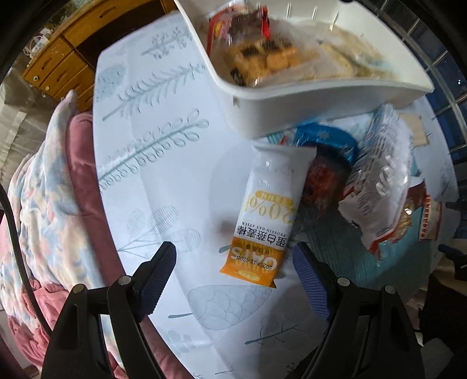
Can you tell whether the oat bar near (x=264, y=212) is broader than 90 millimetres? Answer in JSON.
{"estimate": false}
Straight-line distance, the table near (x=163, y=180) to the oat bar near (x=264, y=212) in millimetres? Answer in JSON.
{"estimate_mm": 107}
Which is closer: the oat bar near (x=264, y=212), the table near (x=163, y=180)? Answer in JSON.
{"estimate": "oat bar"}
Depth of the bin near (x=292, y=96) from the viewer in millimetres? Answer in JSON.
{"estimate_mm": 96}
